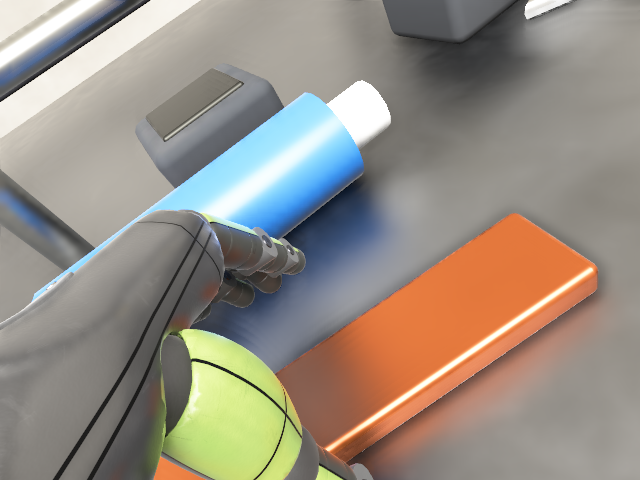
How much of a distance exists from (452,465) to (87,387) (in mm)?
143

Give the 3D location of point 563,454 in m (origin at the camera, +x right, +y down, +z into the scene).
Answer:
(0.087, 0.077, 0.152)

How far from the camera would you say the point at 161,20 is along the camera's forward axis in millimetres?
3011

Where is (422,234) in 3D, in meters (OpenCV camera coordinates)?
(0.060, -0.003, 0.247)

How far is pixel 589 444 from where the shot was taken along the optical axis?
0.151 m

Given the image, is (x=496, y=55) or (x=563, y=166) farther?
(x=496, y=55)

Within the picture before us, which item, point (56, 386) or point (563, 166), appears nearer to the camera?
point (56, 386)

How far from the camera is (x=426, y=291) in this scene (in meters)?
0.199

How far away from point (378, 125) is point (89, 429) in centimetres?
25.6

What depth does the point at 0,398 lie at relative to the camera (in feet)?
0.210

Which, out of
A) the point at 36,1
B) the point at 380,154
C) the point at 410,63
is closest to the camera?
the point at 380,154

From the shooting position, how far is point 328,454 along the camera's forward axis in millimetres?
128

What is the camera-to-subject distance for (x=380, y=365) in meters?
0.184

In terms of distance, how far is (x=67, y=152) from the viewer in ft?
2.193

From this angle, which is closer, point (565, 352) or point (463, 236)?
point (565, 352)

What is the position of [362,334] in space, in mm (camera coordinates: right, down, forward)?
(20, 44, 199)

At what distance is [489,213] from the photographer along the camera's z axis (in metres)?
0.237

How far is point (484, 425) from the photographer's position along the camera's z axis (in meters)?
0.169

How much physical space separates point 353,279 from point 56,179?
0.541 m

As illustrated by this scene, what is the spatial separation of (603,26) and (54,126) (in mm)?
887

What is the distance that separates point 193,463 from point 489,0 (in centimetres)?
39.9

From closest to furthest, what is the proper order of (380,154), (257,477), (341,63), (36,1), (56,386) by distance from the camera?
(56,386)
(257,477)
(380,154)
(341,63)
(36,1)

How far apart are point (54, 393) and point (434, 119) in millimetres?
301
